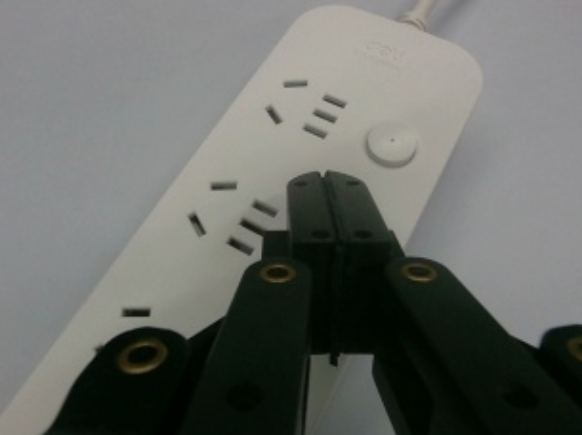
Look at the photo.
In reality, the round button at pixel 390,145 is 0.6 in wide.
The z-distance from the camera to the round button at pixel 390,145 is 4.7 in.
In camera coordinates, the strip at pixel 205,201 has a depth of 4.7 in.
